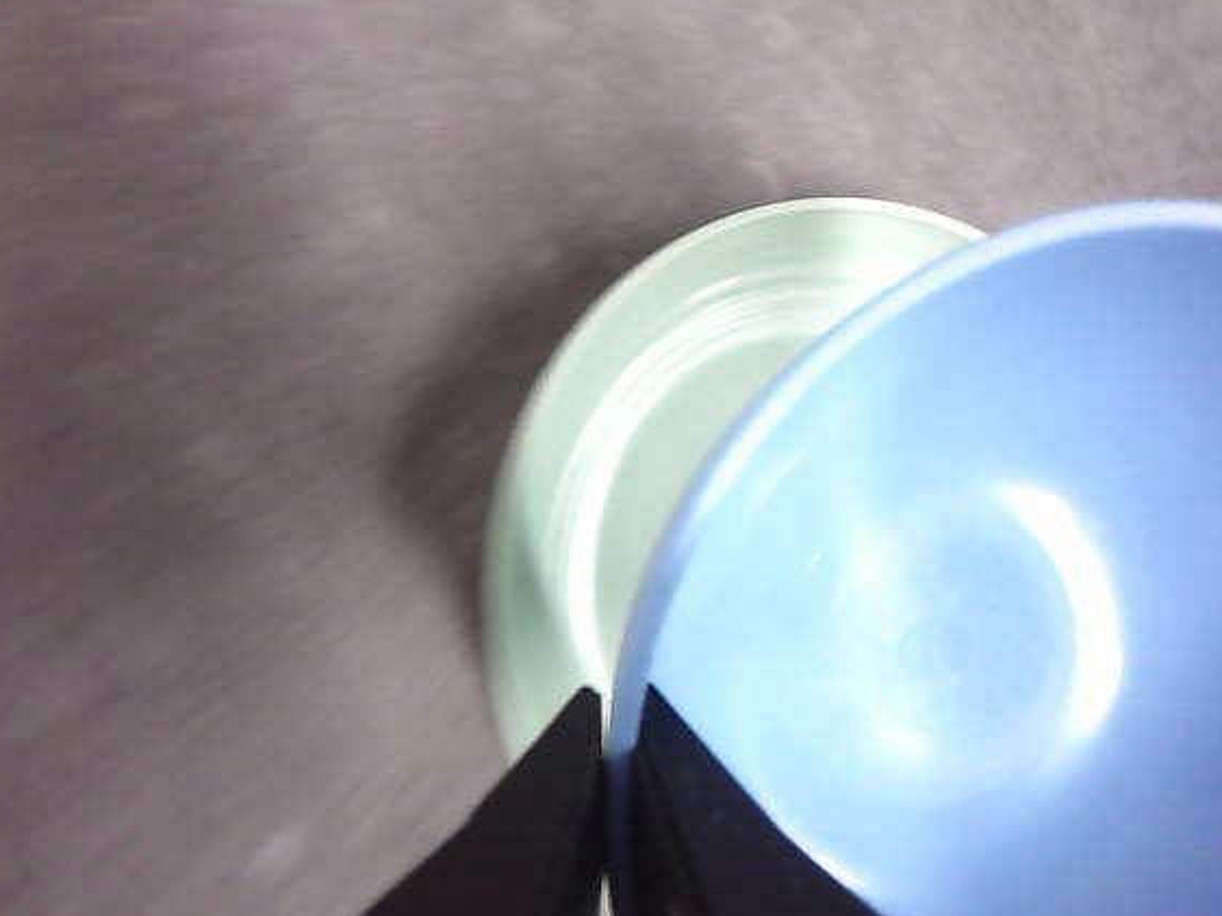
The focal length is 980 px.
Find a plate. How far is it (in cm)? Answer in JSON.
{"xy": [604, 465], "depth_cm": 24.6}
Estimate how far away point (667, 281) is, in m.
0.24
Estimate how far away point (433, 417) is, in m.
0.24
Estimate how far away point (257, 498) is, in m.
0.23
